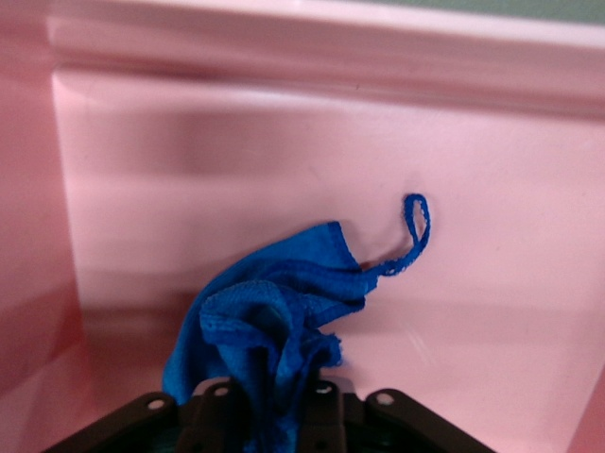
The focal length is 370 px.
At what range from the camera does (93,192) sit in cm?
17.6

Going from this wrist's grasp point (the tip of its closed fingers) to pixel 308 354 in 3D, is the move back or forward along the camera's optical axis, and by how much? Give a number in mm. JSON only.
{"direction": "back", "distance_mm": 38}

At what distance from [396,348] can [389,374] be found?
0.018m

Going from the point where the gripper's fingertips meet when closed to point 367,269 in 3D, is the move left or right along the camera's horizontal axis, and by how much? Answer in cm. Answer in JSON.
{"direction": "right", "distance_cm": 4.3}

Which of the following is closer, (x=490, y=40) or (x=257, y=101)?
(x=490, y=40)

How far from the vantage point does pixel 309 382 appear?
4.83 inches

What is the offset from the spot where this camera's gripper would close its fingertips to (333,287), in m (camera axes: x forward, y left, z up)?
(0.001, -0.024, 0.033)

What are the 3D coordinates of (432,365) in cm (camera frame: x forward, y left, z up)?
(20.7, -7.3, -7.9)

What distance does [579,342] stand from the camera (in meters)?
0.201

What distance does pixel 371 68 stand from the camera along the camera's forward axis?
0.152 metres

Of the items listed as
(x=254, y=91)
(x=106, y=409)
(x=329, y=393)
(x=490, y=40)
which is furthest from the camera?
(x=106, y=409)

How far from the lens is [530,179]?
0.171 meters

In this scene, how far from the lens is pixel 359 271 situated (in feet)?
0.564

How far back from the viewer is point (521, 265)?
185 millimetres

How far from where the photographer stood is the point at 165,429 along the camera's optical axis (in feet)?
0.346

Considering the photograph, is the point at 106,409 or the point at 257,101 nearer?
the point at 257,101

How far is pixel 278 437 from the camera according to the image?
0.383 ft

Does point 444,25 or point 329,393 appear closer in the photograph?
point 329,393

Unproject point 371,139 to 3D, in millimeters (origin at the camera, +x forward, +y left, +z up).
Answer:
(165, -30, 40)

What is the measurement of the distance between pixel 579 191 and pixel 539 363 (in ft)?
0.331

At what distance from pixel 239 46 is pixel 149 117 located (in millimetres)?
52

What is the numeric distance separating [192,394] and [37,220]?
0.350 ft

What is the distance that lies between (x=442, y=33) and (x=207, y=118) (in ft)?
0.337

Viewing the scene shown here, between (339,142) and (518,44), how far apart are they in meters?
0.078

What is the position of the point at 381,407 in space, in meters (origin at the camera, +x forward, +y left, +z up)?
(0.106, -0.022, -0.052)

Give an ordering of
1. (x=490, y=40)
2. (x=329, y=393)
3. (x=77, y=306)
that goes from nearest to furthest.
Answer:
(x=329, y=393) → (x=490, y=40) → (x=77, y=306)

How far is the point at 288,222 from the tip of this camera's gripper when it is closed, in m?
0.065
